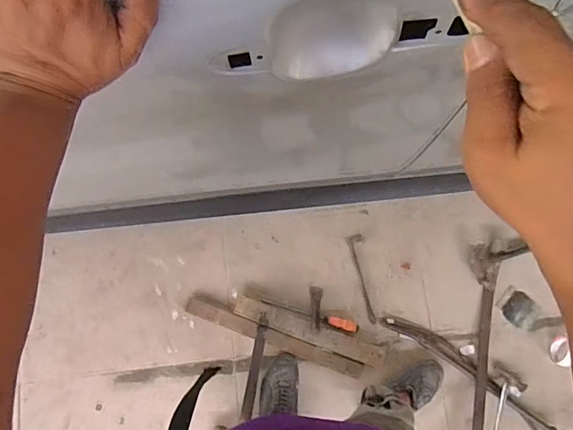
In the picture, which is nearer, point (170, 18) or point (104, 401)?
point (170, 18)

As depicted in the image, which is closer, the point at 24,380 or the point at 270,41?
the point at 270,41

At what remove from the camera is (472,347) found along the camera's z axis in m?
1.30

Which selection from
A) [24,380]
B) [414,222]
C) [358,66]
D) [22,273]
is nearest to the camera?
[22,273]

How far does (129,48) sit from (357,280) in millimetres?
1109

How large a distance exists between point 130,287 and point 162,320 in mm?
134

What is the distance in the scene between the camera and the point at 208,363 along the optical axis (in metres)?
1.25

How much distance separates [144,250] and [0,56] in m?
1.04

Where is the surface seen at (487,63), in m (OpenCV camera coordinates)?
(0.101, -0.076, 0.221)

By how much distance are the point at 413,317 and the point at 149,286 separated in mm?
788

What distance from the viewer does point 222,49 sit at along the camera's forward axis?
36.9 cm

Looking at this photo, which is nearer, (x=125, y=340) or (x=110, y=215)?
(x=110, y=215)

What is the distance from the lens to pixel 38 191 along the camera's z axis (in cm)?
29.8

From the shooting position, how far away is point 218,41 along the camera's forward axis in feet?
1.19

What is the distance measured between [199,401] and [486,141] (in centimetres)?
120.3

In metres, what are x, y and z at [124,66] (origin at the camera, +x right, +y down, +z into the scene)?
(-0.120, -0.110, 0.325)

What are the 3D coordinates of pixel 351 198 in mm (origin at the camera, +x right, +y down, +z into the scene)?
(157, -40, 1063)

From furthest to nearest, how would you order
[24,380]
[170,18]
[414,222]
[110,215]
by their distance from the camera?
1. [414,222]
2. [24,380]
3. [110,215]
4. [170,18]

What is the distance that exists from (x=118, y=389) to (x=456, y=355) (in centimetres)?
96.4

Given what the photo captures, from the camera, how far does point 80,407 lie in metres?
1.19

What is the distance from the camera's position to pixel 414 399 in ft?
3.88

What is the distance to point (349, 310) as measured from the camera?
129.0cm

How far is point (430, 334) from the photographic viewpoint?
129.7 cm
